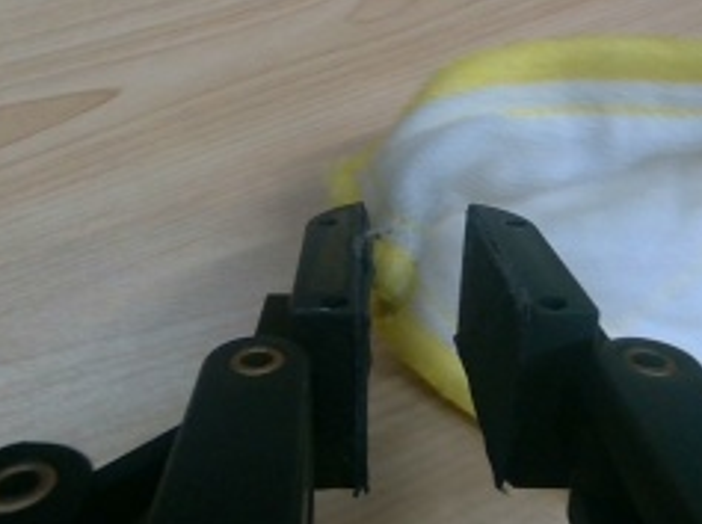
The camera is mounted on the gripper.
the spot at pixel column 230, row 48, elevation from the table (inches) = 0
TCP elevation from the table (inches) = 1
